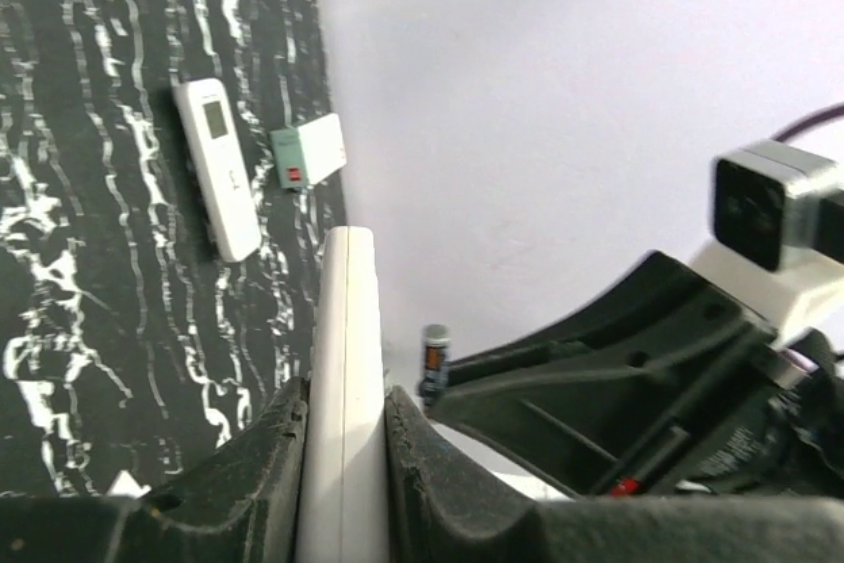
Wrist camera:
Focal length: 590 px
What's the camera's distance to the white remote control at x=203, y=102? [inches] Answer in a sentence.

Seen from the camera, the white remote control at x=203, y=102 lies at a depth of 16.2 in.

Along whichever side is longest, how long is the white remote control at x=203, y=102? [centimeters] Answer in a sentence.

Tip to tip, the white remote control at x=203, y=102 measures about 13.1 cm.

